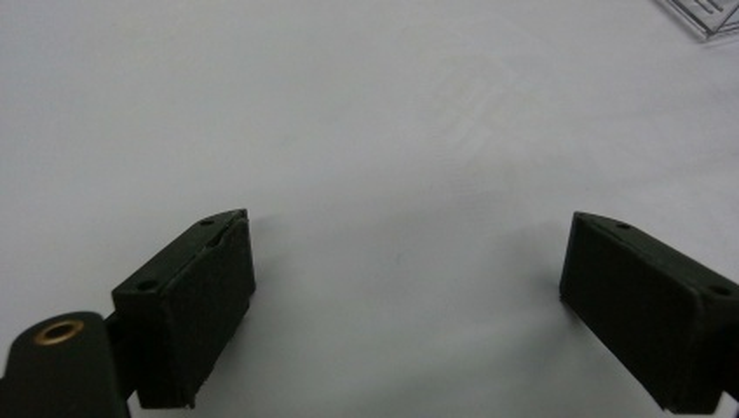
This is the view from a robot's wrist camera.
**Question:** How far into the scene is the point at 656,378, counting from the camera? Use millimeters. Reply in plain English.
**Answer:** The point at 656,378 is at a depth of 64 millimeters.

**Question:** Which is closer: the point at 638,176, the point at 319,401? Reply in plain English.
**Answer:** Comparing the point at 638,176 with the point at 319,401, the nearer to the camera is the point at 319,401.

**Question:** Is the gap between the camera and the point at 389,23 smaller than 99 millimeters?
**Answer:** No

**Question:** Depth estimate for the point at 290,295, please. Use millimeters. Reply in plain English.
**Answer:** In camera coordinates, the point at 290,295 has a depth of 108 millimeters.

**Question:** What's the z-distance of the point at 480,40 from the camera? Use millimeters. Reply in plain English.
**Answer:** The distance from the camera to the point at 480,40 comes out to 154 millimeters.

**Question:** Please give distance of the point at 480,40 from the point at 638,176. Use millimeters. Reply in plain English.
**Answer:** Between the point at 480,40 and the point at 638,176, the distance is 79 millimeters.

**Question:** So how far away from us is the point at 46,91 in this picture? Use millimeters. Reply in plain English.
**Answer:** The image puts the point at 46,91 at a depth of 146 millimeters.

